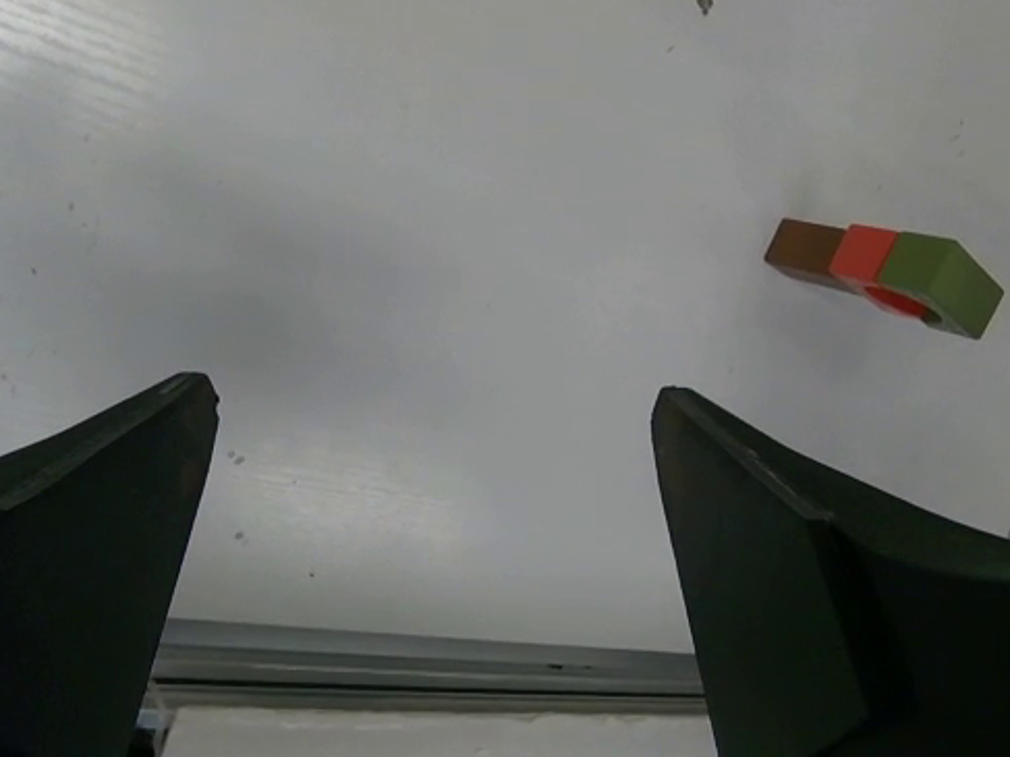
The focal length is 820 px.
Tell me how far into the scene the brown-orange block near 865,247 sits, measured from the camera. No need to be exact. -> 0.43 m
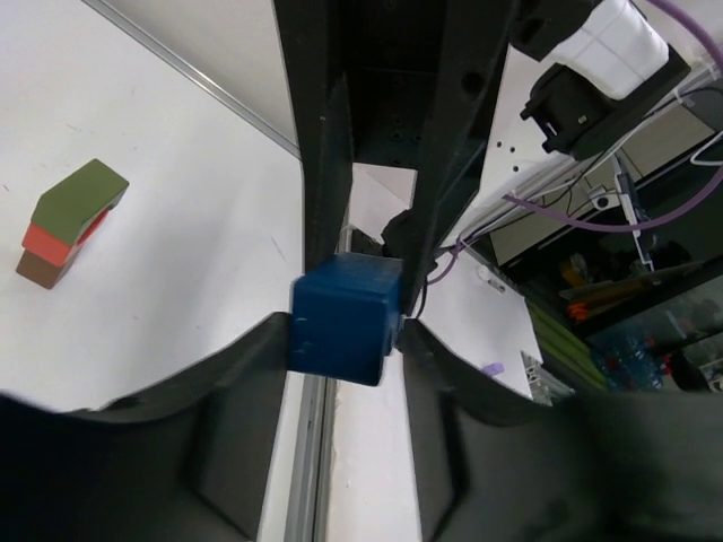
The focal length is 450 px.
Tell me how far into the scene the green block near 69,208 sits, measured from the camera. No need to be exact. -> 0.30 m
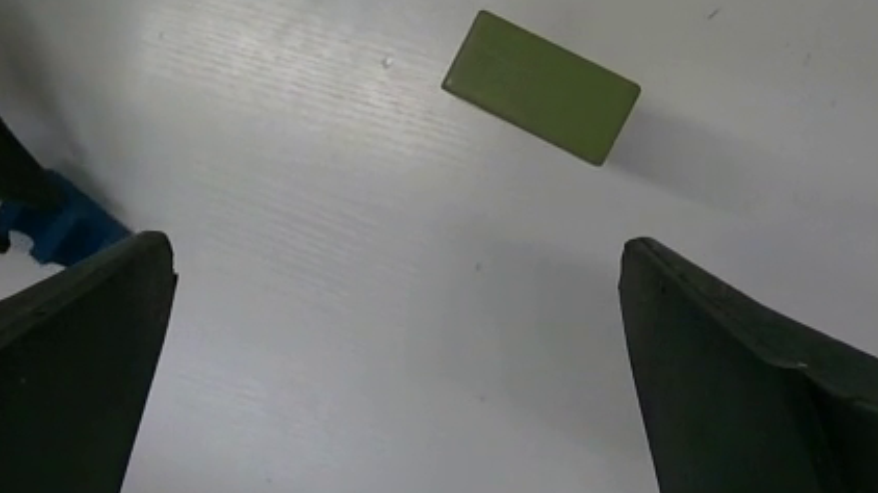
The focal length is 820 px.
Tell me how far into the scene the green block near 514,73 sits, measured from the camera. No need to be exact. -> 0.27 m
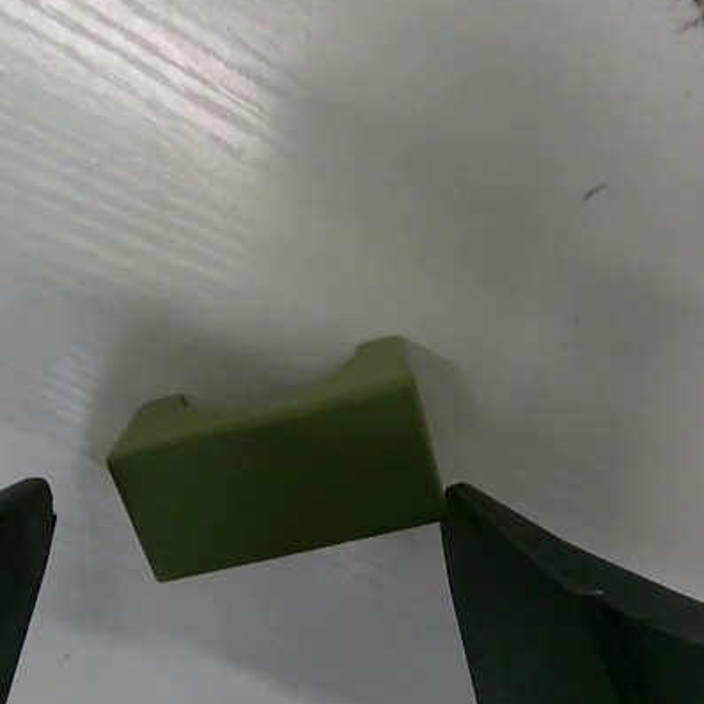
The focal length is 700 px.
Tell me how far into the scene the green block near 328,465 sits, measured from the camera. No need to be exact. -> 0.13 m
